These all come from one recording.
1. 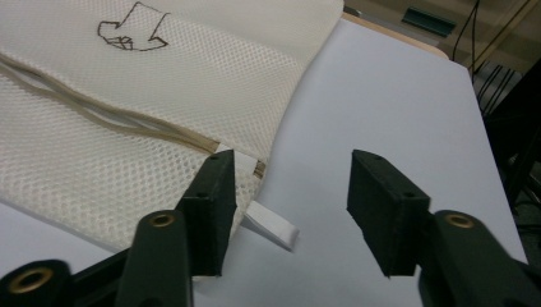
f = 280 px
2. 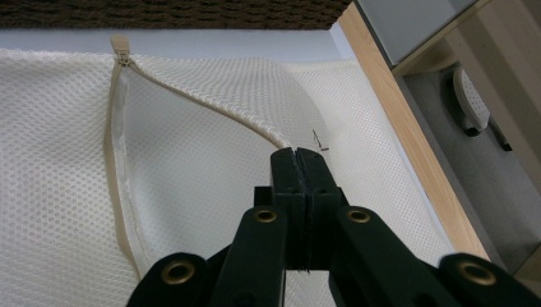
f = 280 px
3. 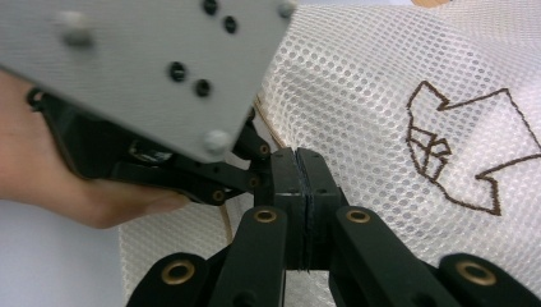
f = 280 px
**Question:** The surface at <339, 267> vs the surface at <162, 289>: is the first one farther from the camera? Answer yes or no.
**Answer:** yes

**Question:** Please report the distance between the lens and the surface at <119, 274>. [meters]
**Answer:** 0.17 metres

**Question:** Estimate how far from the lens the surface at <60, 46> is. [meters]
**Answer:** 0.04 metres

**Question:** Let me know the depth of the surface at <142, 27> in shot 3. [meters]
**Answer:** 0.05 metres

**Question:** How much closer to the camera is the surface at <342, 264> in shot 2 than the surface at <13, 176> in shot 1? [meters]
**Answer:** 0.07 metres

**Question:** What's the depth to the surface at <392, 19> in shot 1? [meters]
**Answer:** 1.26 metres

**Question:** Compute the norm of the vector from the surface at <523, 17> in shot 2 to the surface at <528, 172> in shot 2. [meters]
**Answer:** 0.59 metres

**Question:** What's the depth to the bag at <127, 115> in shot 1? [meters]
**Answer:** 0.17 metres

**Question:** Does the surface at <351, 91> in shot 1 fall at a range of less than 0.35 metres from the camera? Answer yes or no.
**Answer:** yes

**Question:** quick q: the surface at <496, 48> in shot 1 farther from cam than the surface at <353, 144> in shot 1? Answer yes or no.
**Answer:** yes

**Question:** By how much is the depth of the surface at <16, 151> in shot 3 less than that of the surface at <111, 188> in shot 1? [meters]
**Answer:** 0.03 metres

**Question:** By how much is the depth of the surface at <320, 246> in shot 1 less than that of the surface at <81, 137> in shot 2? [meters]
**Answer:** 0.05 metres

